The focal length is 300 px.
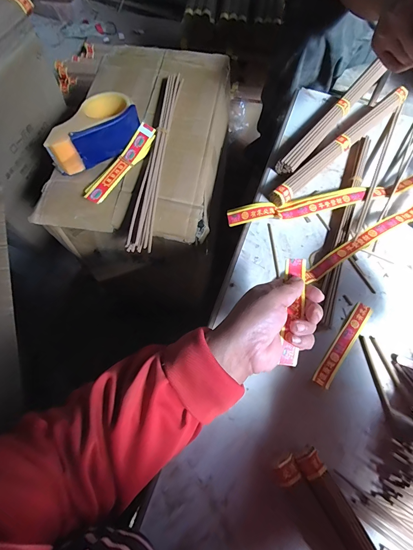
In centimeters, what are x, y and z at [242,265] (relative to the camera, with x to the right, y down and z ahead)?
(4.9, -1.3, 40.4)

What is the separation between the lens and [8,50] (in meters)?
0.544

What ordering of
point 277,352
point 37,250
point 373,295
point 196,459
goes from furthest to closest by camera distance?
point 37,250
point 373,295
point 196,459
point 277,352

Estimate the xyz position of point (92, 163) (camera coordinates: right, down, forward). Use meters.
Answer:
(-0.185, -0.180, 0.482)

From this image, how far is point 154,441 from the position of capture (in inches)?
9.77

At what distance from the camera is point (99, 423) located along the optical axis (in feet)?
0.829

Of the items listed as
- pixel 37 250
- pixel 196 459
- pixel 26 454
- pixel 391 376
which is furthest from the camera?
pixel 37 250

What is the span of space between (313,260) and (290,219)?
67mm

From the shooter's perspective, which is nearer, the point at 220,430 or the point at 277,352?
the point at 277,352

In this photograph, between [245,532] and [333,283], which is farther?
[333,283]

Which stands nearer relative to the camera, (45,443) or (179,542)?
(45,443)

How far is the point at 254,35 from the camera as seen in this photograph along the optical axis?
885 millimetres

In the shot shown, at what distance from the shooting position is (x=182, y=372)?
0.850 feet

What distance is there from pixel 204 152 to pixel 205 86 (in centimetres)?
14.3

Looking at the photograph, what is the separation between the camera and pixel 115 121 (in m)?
0.454

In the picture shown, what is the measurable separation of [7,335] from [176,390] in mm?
322

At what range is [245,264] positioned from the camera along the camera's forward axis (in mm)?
405

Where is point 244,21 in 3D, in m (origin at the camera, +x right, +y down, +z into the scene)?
(0.107, -0.716, 0.842)

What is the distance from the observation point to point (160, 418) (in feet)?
0.824

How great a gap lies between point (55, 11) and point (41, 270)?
110.2 centimetres

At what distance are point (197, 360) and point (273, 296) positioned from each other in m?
0.089

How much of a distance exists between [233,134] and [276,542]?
1.037 meters

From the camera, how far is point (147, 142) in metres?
0.491
